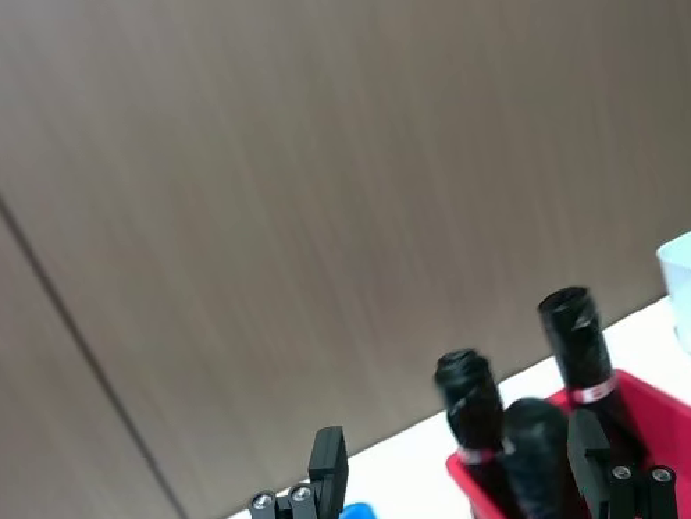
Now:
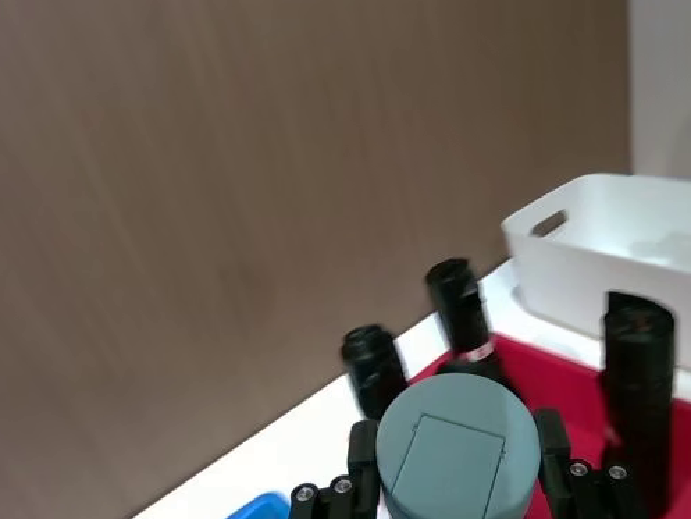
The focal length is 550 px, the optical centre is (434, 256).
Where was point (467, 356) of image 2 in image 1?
[582, 395]
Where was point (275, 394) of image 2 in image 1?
[406, 406]
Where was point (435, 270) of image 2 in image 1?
[552, 297]
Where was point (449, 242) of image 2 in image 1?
[603, 268]
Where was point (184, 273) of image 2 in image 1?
[324, 283]
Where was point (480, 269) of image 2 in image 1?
[641, 299]
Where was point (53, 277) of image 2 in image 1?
[216, 279]
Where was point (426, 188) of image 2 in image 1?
[575, 210]
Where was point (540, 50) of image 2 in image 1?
out of view
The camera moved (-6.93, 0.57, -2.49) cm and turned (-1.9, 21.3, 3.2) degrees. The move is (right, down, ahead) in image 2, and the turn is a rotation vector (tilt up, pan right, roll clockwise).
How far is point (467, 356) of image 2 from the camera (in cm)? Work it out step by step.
Same point in image 1: (582, 395)
Lens distortion: small
Without the rotation = (582, 395) rotated by (1.9, -21.3, -3.2) degrees = (380, 369)
Shift in x = 380 − 467 = -87 px
Pixels from centre = 380 − 434 = -54 px
Depth = (focal length × move right − pixels from centre × move ahead) ÷ shift = (550 × (-6.93) − (-54) × (-2.49)) ÷ (-87) = (-3811.5 − 134.46) ÷ (-87) = -3945.96 ÷ (-87) = 45.4 cm
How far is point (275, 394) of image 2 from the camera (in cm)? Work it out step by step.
Same point in image 1: (406, 406)
Lens distortion: small
Without the rotation = (406, 406) rotated by (1.9, -21.3, -3.2) degrees = (197, 407)
Shift in x = 197 − 275 = -78 px
Pixels from centre = 197 − 434 = -237 px
Depth = (focal length × move right − pixels from centre × move ahead) ÷ shift = (550 × (-6.93) − (-237) × (-2.49)) ÷ (-78) = (-3811.5 − 590.13) ÷ (-78) = -4401.63 ÷ (-78) = 56.4 cm
